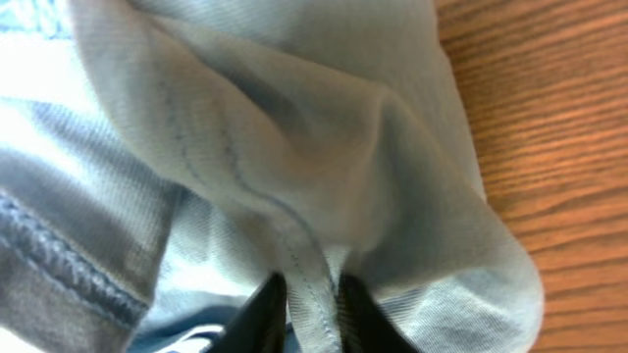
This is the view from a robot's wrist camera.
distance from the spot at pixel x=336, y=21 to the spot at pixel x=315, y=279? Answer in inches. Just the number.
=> 2.9
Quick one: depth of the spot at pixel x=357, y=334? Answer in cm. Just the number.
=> 6.2
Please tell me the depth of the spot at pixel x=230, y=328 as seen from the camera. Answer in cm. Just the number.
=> 6.2
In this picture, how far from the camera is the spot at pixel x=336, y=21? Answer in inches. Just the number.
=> 3.2
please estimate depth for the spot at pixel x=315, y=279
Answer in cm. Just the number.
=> 9.8
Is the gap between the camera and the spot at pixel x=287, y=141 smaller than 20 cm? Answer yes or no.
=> yes
